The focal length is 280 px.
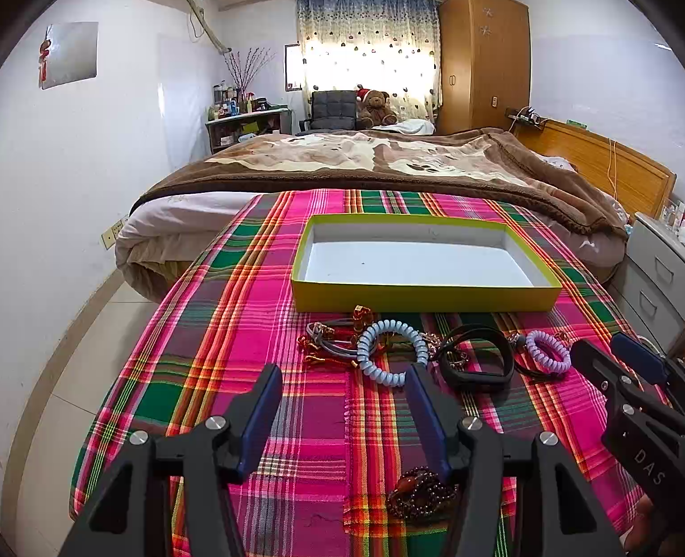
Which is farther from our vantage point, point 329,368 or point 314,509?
point 329,368

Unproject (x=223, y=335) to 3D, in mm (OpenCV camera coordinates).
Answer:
(-106, 49, 224)

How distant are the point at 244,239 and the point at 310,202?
154 mm

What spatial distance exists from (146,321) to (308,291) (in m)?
1.107

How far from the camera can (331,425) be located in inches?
6.28

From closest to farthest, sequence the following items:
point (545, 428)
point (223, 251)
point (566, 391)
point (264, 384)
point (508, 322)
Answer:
1. point (264, 384)
2. point (545, 428)
3. point (566, 391)
4. point (508, 322)
5. point (223, 251)

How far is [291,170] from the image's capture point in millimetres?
837

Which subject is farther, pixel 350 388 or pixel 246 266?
pixel 246 266

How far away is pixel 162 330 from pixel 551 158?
1.884 meters

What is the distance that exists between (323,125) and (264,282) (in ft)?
8.072

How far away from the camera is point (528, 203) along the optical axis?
607mm

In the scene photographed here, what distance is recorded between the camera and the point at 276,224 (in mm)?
405

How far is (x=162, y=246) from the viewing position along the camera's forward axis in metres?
0.629

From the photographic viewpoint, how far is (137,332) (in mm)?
908

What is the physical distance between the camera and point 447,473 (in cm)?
5.9

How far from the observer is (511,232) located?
329 millimetres

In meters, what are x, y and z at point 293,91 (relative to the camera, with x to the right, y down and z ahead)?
(-0.478, -1.866, 2.245)

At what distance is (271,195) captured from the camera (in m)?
0.516

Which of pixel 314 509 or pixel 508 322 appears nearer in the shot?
pixel 314 509

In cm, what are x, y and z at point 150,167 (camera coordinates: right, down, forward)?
(-125.1, -76.0, 138.1)

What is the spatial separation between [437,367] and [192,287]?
0.859ft

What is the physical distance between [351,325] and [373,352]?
0.117 feet

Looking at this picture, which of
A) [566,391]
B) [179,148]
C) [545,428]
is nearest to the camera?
[545,428]
